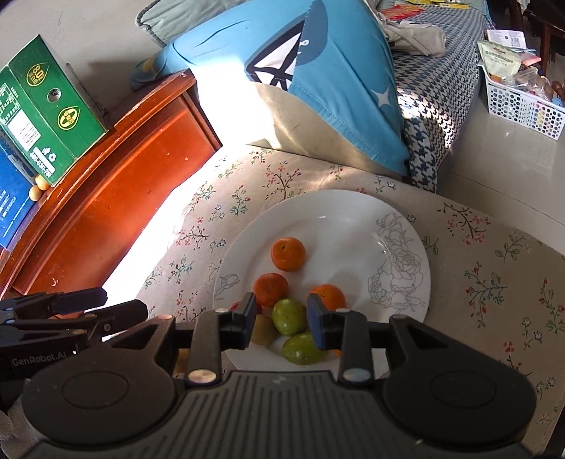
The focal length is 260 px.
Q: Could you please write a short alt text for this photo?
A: A robot gripper reaches over a patterned surface towards a pale dish of small round fruit.
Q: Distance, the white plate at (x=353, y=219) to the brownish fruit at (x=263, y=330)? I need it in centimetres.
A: 13.5 centimetres
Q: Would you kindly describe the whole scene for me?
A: A black gripper is positioned over a round white plate holding orange, green and yellowish fruit, on a cloth with a floral pattern. Behind it are a blue printed fabric and a black-and-white patterned cloth, with a green box on a reddish-brown wooden surface to the left. A white basket of assorted items sits on the floor at the upper right.
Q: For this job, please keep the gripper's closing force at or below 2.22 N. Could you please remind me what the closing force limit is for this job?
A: The closing force limit is 2.22 N.
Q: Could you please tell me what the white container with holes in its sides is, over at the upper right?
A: A plastic basket
